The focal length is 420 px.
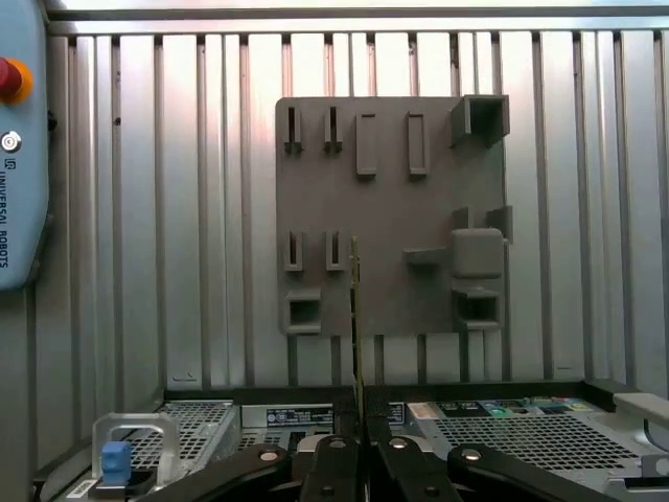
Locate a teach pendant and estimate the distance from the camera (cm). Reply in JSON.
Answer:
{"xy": [21, 178], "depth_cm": 33.8}

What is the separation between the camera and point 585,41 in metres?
0.393

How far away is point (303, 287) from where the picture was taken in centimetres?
37.5

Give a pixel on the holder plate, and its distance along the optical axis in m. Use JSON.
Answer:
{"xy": [387, 209], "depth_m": 0.377}

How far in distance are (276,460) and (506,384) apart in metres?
0.319

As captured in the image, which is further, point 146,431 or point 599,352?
point 599,352

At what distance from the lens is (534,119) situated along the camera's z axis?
0.390 metres

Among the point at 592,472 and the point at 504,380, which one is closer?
the point at 592,472

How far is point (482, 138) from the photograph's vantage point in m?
0.382

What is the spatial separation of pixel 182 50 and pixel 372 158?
205 millimetres

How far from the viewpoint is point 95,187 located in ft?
1.240

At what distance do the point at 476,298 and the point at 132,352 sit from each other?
12.21 inches

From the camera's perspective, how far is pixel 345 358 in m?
0.380

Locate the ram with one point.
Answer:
[355, 315]

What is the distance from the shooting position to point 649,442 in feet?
0.958

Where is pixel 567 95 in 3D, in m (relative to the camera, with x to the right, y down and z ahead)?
(0.224, -0.154, 0.391)

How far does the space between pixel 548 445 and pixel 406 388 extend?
12.2 cm

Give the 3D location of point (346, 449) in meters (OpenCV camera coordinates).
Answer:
(0.004, 0.052, 0.111)

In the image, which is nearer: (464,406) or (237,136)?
(464,406)

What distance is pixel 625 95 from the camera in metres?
0.393
